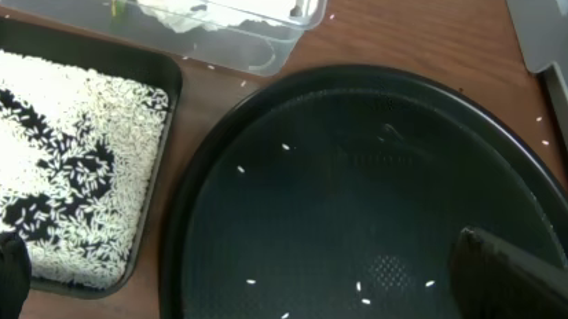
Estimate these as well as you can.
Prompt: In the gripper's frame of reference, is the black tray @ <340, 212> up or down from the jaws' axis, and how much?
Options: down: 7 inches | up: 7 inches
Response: down: 7 inches

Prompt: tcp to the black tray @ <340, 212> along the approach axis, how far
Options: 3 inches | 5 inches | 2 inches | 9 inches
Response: 9 inches

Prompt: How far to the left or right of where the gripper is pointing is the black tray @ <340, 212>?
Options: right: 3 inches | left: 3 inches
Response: right: 3 inches

